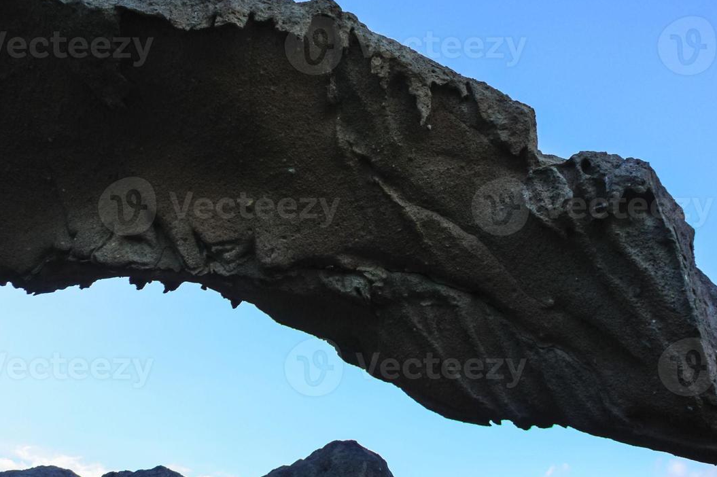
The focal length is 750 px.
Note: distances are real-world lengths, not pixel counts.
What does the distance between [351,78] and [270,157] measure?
0.70m

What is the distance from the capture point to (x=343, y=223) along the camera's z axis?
15.4 feet

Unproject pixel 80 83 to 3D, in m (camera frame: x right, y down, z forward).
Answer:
(-1.67, -0.93, 4.44)

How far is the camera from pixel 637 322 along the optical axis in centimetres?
452

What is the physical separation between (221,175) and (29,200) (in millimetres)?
1231

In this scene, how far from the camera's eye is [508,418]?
4.91 metres

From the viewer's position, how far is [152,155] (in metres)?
4.71

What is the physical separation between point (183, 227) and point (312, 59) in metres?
1.33

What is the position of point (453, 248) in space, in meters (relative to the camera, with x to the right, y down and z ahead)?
(0.59, 0.06, 4.69)

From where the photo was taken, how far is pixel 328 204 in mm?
4689

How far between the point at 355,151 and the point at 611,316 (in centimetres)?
185

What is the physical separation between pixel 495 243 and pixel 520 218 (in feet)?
0.72

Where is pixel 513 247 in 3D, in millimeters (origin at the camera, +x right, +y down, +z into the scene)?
(961, 56, 4664)

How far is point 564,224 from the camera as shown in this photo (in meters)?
4.55

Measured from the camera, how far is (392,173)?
4.64m

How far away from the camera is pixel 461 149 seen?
4680 mm

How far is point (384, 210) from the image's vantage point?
15.3 feet

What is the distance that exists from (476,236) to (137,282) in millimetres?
2231
